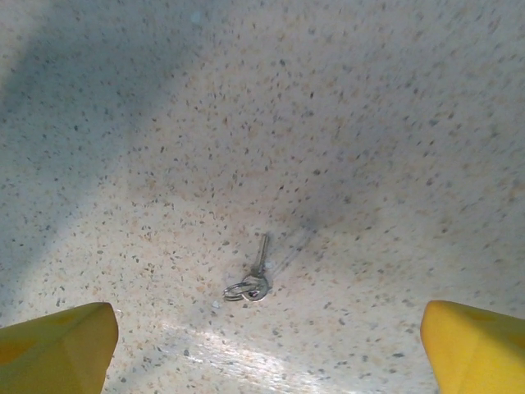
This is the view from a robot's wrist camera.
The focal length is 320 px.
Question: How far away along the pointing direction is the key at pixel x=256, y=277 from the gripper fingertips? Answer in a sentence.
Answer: The along-axis distance from the fingertips to the key at pixel x=256, y=277 works out to 8.3 cm.

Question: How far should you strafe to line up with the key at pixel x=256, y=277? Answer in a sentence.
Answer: The TCP must translate sideways to align with the key at pixel x=256, y=277, by 0.6 cm to the left.

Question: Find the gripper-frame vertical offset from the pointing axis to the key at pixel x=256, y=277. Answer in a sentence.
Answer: The TCP, moving up or down in the gripper's frame to center on the key at pixel x=256, y=277, needs to go 5.4 cm down.

